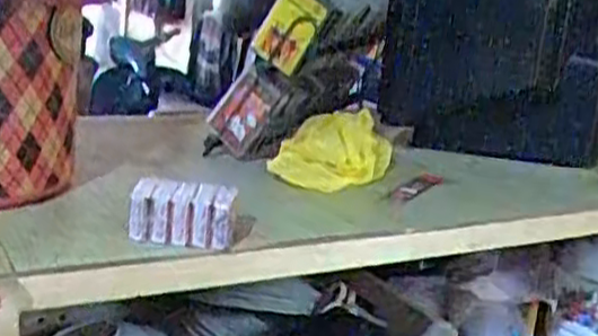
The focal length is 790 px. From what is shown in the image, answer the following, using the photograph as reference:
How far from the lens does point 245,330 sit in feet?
3.681

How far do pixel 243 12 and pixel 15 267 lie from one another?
1.752 metres

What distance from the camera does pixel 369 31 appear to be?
45.54 inches

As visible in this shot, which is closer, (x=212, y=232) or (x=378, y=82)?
(x=212, y=232)

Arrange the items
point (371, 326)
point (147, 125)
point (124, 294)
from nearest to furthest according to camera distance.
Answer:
1. point (124, 294)
2. point (147, 125)
3. point (371, 326)

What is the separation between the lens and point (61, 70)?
2.689ft

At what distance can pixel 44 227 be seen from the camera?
769 millimetres

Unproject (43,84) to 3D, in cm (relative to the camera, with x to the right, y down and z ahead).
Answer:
(-25.9, -8.5, 79.8)

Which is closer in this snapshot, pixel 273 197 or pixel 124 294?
pixel 124 294

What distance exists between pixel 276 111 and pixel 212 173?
142 millimetres

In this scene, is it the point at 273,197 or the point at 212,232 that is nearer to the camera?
the point at 212,232

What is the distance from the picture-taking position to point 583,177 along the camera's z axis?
1.244m

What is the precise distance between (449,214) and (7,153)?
0.588 meters

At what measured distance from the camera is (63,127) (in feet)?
2.800

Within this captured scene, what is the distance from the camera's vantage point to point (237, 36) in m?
2.486

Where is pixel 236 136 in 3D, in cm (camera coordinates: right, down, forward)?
(-8.2, -4.1, 104.1)

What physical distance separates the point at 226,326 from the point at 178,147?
0.857ft

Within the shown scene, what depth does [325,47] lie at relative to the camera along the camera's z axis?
0.983m

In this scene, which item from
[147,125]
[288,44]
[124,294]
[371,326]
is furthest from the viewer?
[371,326]

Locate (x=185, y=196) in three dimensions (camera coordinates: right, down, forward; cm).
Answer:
(-10.9, 2.8, 76.0)

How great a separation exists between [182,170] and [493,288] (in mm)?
555

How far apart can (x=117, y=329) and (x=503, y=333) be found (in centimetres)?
60.1

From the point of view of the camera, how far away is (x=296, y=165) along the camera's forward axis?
0.980 metres
